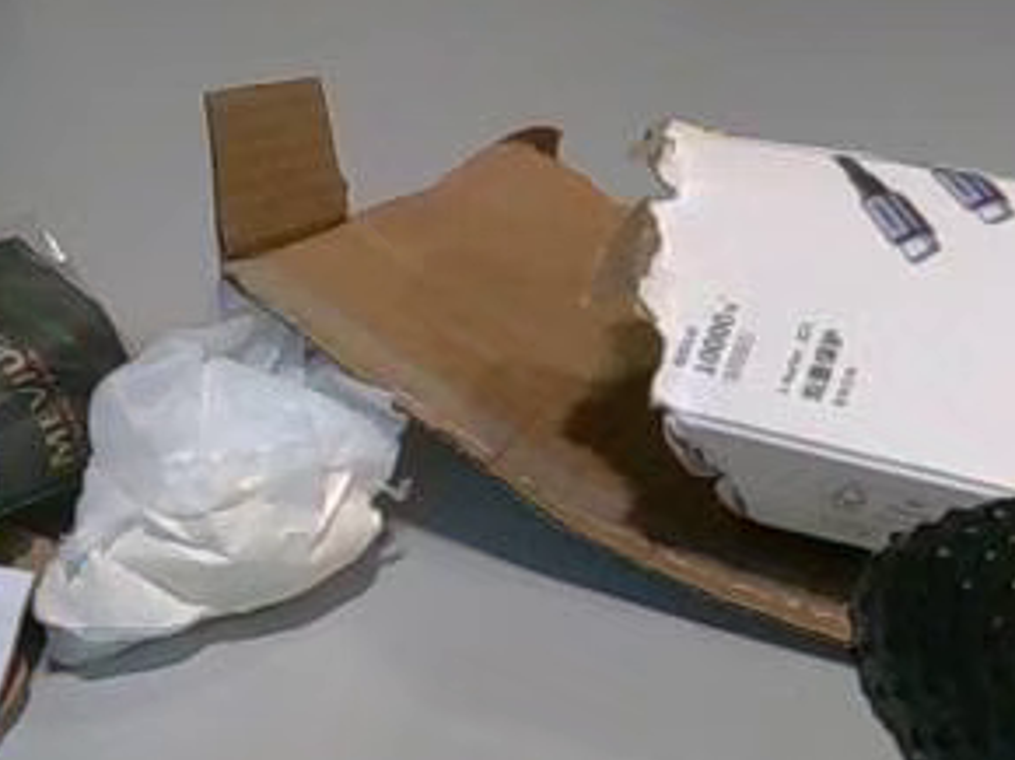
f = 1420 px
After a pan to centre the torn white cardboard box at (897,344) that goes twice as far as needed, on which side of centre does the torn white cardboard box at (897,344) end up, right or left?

left

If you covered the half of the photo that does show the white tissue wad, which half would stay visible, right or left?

right

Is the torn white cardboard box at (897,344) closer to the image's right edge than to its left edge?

yes

